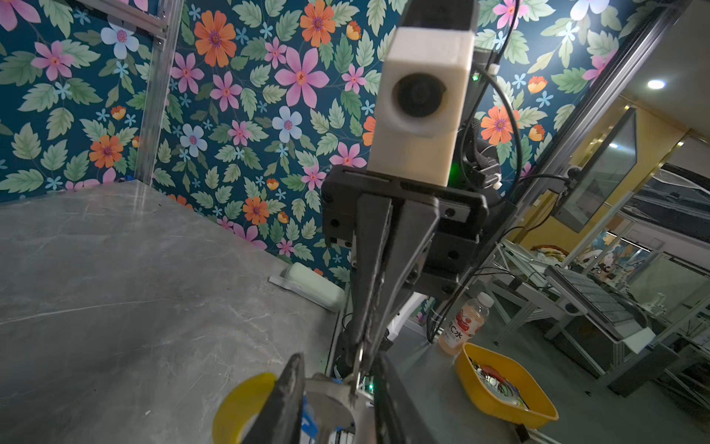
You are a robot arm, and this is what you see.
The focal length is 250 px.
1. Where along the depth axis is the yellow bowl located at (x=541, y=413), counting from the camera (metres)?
0.638
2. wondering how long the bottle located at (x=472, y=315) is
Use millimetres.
199
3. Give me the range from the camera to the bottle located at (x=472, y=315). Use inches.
27.2
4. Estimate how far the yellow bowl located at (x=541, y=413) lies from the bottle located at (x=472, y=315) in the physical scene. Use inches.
10.7
